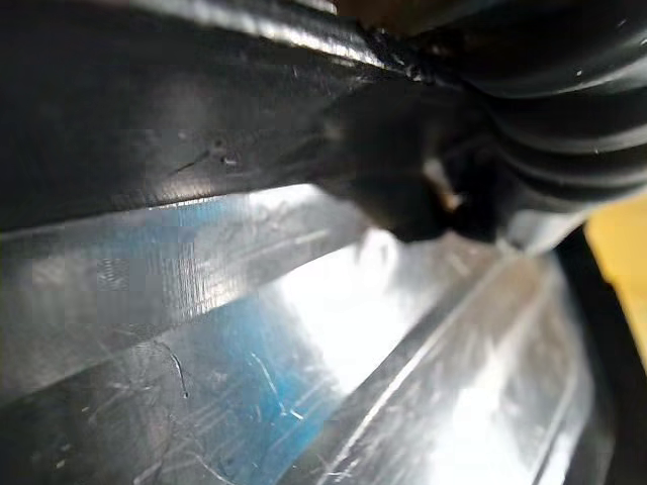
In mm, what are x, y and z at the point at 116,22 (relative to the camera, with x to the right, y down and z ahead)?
(-33, -35, 46)

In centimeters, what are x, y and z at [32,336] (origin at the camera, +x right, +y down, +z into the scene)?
(-10.8, 3.0, 10.9)

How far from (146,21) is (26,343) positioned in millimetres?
126

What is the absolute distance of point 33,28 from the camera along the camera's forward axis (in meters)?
0.041

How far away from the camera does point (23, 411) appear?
0.341 feet

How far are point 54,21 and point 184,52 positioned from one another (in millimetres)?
20

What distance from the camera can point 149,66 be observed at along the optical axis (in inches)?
2.43

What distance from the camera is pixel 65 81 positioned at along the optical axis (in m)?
0.102

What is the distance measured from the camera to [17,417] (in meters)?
0.085

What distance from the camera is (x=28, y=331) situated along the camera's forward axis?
0.107 m

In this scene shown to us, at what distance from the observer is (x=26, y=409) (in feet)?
0.351

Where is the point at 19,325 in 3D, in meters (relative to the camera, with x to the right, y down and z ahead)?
(-0.104, 0.024, 0.101)

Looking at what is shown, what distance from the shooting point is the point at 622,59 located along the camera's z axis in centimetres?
9.0

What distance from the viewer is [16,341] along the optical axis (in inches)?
4.36
